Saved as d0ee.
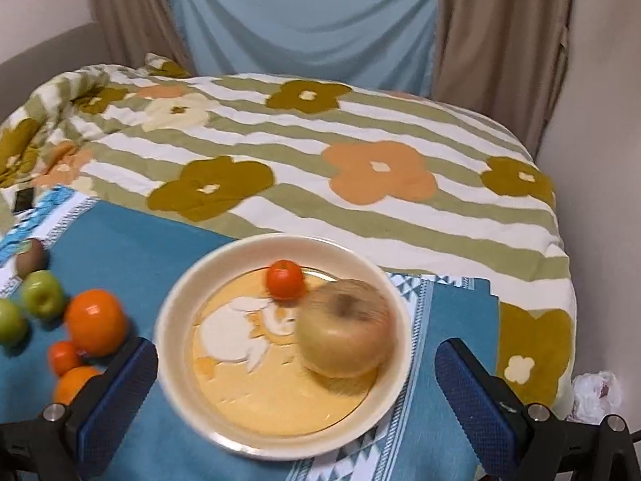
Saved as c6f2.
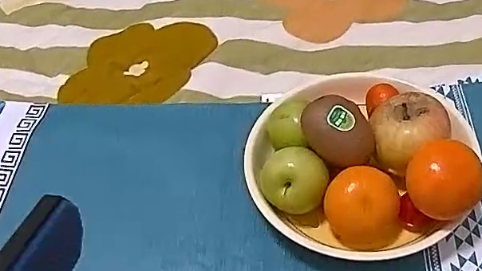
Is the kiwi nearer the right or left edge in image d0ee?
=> left
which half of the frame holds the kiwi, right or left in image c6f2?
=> right
